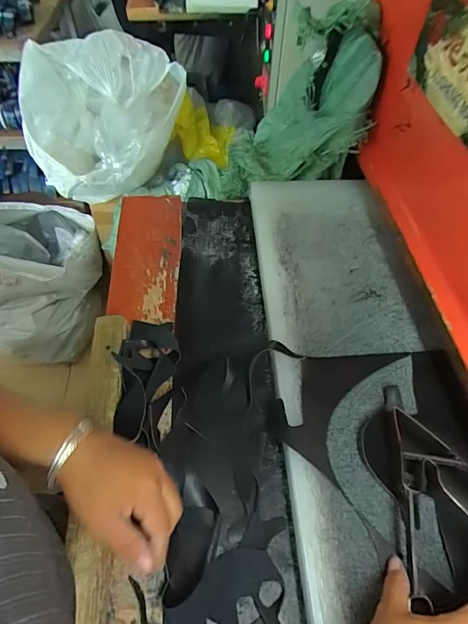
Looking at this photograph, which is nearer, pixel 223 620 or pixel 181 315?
pixel 223 620

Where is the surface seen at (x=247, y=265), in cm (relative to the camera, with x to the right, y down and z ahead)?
(2.3, -8.0, 66.0)

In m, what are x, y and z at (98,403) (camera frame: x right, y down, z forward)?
(-0.159, 0.108, 0.454)

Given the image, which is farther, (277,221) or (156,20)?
(156,20)

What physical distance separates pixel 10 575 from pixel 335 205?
689mm

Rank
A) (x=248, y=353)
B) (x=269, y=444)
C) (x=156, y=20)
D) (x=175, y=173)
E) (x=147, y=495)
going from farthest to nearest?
(x=175, y=173) > (x=156, y=20) > (x=248, y=353) > (x=269, y=444) > (x=147, y=495)

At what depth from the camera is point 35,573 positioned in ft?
0.79

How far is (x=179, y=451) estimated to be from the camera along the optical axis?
0.47m

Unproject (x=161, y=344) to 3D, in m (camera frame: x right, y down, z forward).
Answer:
(-0.098, 0.044, 0.523)

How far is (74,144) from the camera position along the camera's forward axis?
3.546 ft

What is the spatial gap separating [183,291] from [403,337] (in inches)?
13.15

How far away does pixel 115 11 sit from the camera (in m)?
1.90

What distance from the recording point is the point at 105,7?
192.5 centimetres

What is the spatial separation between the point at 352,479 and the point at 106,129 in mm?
1097

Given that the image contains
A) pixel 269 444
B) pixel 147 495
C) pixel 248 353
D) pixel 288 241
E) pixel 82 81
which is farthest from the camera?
pixel 82 81

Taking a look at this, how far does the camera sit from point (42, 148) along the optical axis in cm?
105.3

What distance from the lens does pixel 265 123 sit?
0.89 meters

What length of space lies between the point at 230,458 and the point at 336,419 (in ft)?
0.46

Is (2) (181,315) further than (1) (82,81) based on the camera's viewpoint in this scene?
No

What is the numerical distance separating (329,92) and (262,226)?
297mm

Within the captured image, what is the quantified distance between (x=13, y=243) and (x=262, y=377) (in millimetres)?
1209

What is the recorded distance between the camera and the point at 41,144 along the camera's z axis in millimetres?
1052

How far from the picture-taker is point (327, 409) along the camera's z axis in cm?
48.3
